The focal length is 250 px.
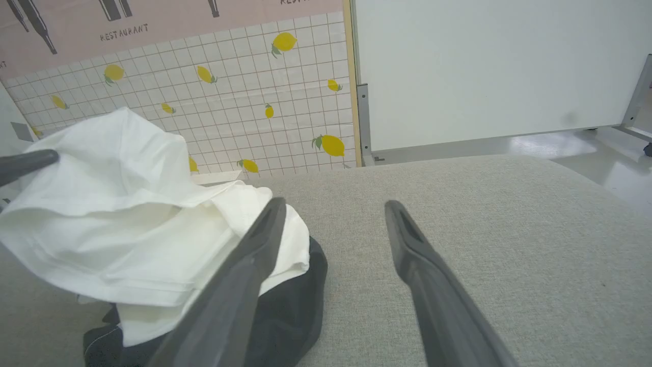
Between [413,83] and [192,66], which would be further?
[413,83]

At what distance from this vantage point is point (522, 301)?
0.633 ft

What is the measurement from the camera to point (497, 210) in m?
0.28

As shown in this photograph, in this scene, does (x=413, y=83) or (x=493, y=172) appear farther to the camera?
(x=413, y=83)

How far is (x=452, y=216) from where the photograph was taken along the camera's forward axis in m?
0.28

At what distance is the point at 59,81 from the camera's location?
79.6 centimetres

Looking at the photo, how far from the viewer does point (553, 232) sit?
0.25 m

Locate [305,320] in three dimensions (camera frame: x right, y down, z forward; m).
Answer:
(-0.015, 0.104, 0.188)

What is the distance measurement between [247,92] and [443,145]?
80.4cm

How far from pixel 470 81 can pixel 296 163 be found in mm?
714

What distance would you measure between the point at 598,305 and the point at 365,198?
0.758 feet

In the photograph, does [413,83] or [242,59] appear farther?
[413,83]

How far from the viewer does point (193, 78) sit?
0.78m

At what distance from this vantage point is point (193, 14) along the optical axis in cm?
68.7

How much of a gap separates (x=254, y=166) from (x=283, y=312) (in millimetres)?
802

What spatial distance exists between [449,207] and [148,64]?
3.047 ft

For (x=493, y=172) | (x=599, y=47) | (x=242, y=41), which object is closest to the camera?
(x=493, y=172)

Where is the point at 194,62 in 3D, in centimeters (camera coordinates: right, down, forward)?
(-39.9, -36.6, 75.6)

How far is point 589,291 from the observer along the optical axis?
192 millimetres

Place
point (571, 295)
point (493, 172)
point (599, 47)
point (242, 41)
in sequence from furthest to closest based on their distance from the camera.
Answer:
point (599, 47), point (242, 41), point (493, 172), point (571, 295)

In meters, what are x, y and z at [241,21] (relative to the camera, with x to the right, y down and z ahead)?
(-0.235, -0.452, 0.693)

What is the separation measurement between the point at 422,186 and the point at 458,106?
31.19 inches

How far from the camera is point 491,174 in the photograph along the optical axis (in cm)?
35.5
